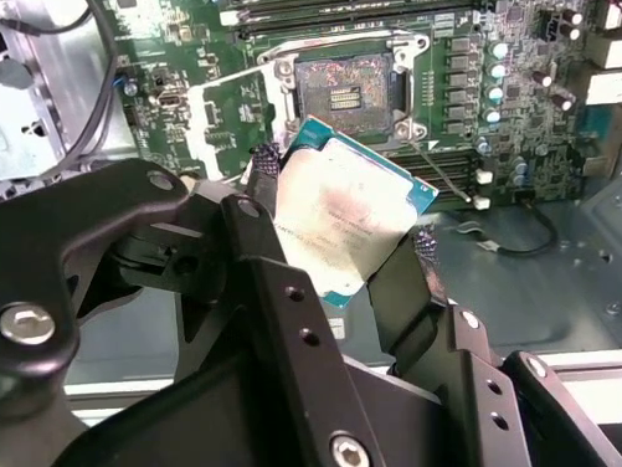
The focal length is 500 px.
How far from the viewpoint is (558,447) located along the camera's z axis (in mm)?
96

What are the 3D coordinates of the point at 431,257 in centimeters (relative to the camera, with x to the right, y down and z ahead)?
(3.5, 0.7, 14.6)

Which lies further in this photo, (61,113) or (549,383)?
(61,113)

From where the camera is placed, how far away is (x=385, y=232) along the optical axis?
0.149 meters

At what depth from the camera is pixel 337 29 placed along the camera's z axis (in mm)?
290

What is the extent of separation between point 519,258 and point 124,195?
0.277m

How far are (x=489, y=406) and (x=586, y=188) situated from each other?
30.1 cm

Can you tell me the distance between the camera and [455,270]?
312 millimetres

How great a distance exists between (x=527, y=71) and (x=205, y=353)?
28.8 cm

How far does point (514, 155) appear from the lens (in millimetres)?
336

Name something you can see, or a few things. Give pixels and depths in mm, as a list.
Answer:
- cpu (342, 221): 146 mm

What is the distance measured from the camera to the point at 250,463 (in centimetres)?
6.1

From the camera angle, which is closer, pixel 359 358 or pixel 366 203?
pixel 366 203

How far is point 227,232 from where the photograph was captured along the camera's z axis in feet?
0.332

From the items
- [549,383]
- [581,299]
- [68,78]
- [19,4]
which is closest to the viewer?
[549,383]

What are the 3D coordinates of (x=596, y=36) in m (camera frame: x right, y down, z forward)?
(0.161, -0.111, 0.284)

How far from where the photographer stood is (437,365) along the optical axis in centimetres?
10.7

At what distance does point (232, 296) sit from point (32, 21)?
0.980ft
